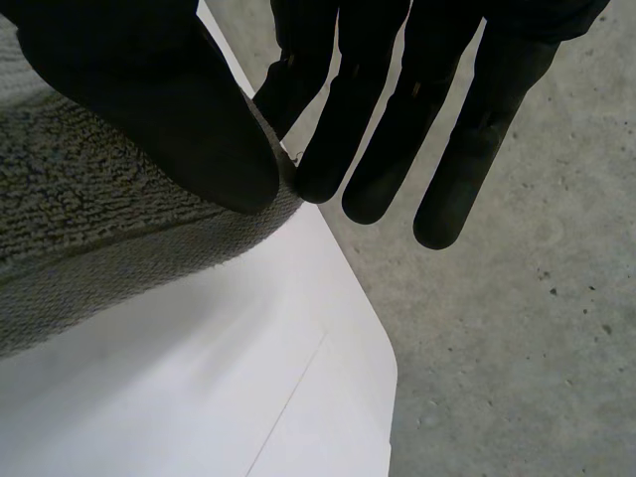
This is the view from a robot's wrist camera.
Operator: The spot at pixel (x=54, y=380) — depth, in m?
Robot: Roughly 0.14 meters.
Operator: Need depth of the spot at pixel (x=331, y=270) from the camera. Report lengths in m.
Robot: It's roughly 0.45 meters from the lens.
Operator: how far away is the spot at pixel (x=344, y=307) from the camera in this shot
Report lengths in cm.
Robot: The depth is 43 centimeters.
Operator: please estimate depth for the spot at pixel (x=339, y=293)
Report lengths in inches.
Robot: Close to 17 inches.
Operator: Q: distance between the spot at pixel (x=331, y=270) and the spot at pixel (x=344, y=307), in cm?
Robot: Around 5 centimeters.
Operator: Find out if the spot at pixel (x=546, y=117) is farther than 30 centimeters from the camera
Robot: yes
